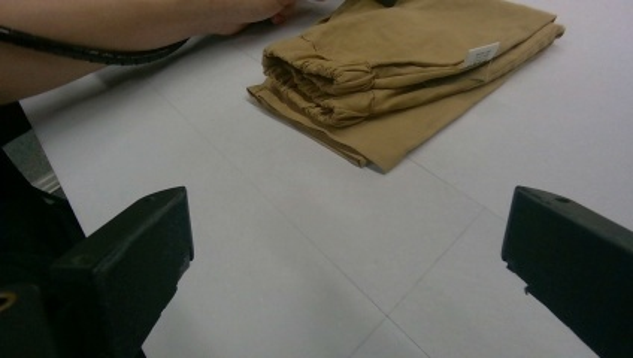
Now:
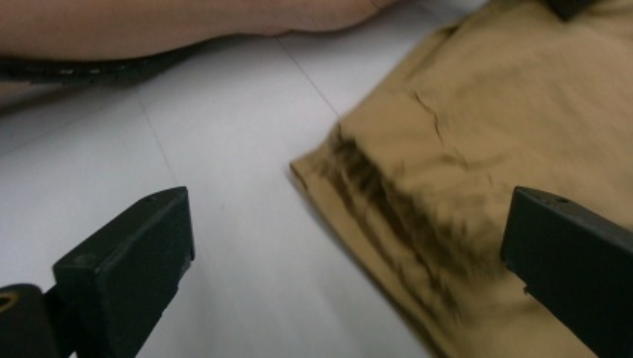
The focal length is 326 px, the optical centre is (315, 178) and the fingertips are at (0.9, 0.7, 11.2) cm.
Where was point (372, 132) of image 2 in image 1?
[281, 49]
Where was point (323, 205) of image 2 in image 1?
[268, 101]
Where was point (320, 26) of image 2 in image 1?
[252, 18]
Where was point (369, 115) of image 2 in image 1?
[279, 43]
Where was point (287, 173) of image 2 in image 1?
[247, 98]
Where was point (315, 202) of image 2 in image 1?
[263, 101]
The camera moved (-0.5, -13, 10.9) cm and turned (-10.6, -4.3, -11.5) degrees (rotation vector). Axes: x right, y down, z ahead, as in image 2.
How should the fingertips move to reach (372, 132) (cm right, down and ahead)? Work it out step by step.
In image 1: (281, 49)
Lens distortion: small
Corrected for the turn = (281, 49) rotated by (10.6, 4.3, 11.5) degrees = (339, -29)
Parallax in y = -29 - 132 = -161 px
Pixels from centre = -29 - 178 = -207 px
Depth = (focal length × move down - pixels from centre × move ahead) / parallax = (326 × (-13) - (-207) × 10.9) / (-161) = (-4238 - (-2256.3)) / (-161) = -1981.7 / (-161) = 12.3 cm
Right of the camera = (x - centre x) × depth / focal length = (372 - 315) × 12.3 / 326 = 2.2 cm
Down from the camera = (y - centre y) × depth / focal length = (132 - 178) × 12.3 / 326 = -1.7 cm
From the fingertips = (right, down, depth) - fingertips = (2.2, -1.7, 12.3) - (0.9, 0.7, 11.2) = (1.3, -2.4, 1.1) cm
Between the fingers? no
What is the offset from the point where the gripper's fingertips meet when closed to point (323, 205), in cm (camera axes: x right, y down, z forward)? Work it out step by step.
In image 1: (268, 101)
Lens distortion: small
Corrected for the turn = (268, 101) rotated by (10.6, 4.3, 11.5) degrees = (314, 29)
Parallax in y = 29 - 205 = -176 px
Pixels from centre = 29 - 178 = -149 px
Depth = (focal length × move down - pixels from centre × move ahead) / parallax = (326 × (-13) - (-149) × 10.9) / (-176) = (-4238 - (-1624.1)) / (-176) = -2613.9 / (-176) = 14.9 cm
Right of the camera = (x - centre x) × depth / focal length = (323 - 315) × 14.9 / 326 = 0.4 cm
Down from the camera = (y - centre y) × depth / focal length = (205 - 178) × 14.9 / 326 = 1.2 cm
From the fingertips = (right, down, depth) - fingertips = (0.4, 1.2, 14.9) - (0.9, 0.7, 11.2) = (-0.5, 0.5, 3.7) cm
Between the fingers? no
